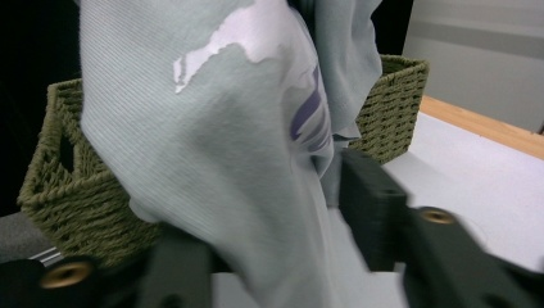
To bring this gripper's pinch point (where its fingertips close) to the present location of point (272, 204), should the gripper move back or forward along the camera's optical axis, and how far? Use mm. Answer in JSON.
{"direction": "back", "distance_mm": 39}

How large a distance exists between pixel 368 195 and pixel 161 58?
68mm

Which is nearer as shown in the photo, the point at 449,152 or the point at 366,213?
the point at 366,213

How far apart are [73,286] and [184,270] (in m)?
0.021

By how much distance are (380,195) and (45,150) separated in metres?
0.268

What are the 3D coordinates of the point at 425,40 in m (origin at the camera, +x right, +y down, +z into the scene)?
(0.791, -0.583, 1.424)

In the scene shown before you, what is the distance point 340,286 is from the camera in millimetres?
231

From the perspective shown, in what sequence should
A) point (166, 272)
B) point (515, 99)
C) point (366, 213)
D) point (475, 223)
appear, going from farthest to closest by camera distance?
point (515, 99)
point (475, 223)
point (366, 213)
point (166, 272)

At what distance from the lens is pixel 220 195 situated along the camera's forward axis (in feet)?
0.218

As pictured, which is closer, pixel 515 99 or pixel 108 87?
pixel 108 87

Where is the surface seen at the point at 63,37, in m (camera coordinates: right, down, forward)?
(-0.457, -0.255, 0.608)

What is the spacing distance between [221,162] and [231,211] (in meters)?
0.013

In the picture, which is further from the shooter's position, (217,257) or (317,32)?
(317,32)

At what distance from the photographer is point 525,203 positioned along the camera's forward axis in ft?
0.923

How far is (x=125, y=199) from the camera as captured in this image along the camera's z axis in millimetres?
201

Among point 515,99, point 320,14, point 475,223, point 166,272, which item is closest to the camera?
point 166,272

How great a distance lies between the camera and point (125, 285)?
65 millimetres

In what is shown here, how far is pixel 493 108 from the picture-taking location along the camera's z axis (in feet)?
4.188

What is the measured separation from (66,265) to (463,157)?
1.334ft

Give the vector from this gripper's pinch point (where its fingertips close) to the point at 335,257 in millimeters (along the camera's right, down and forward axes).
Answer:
(49, 88, 141)

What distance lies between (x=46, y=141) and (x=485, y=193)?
0.432 meters

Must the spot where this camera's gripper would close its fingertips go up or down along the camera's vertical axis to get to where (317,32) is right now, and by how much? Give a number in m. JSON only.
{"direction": "up", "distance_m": 0.066}

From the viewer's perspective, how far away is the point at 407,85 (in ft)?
0.988

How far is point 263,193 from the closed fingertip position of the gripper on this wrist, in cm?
4.3

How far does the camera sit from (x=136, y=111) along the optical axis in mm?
76

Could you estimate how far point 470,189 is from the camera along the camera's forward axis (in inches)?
11.98

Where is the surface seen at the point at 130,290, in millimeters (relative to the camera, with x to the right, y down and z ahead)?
(-32, 31, 63)
